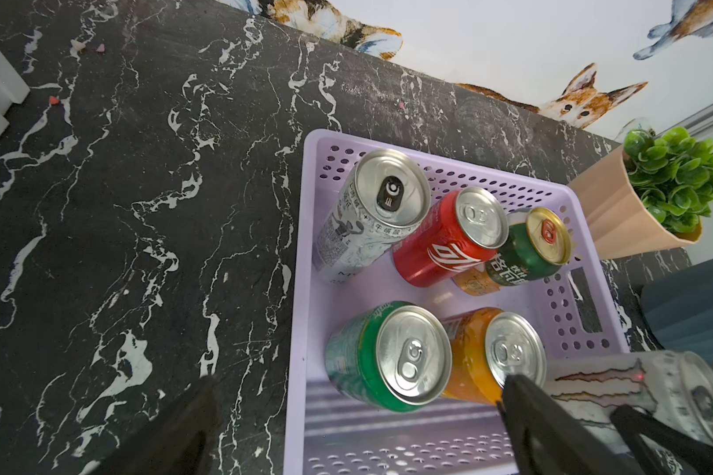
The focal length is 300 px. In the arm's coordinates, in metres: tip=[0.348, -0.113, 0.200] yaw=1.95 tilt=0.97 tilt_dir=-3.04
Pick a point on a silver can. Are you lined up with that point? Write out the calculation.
Silver can: pixel (637, 390)
Spot straight below the gripper: (301, 383)
Gap right in the image ≈ 0.230 m
Gap up in the image ≈ -0.007 m
Image right, in the arm's axes = (cos(yaw), sin(yaw)) = (cos(1.95), sin(1.95)) = (-0.370, 0.929)
Image up, in the arm's axes = (-sin(yaw), cos(yaw)) = (-0.929, -0.370)
Move = gap right · image right + gap up · image up = 0.230 · (-0.370, 0.929) + (-0.007) · (-0.929, -0.370) = (-0.079, 0.216) m
Target = tip + move = (0.348, -0.113) + (-0.079, 0.216) = (0.269, 0.103) m
Length of the move = √((-0.079)² + 0.216²) = 0.230 m
Lined up (within 0.02 m)? 0.230 ≥ 0.02, so no
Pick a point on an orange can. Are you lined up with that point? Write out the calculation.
Orange can: pixel (495, 354)
Spot straight below the gripper: (301, 383)
Gap right in the image ≈ 0.128 m
Gap up in the image ≈ 0.016 m
Image right, in the arm's axes = (cos(yaw), sin(yaw)) = (cos(1.95), sin(1.95)) = (-0.370, 0.929)
Image up, in the arm's axes = (-sin(yaw), cos(yaw)) = (-0.929, -0.370)
Move = gap right · image right + gap up · image up = 0.128 · (-0.370, 0.929) + 0.016 · (-0.929, -0.370) = (-0.062, 0.113) m
Target = tip + move = (0.348, -0.113) + (-0.062, 0.113) = (0.286, 0.000) m
Length of the move = √((-0.062)² + 0.113²) = 0.129 m
Lined up (within 0.02 m)? 0.129 ≥ 0.02, so no
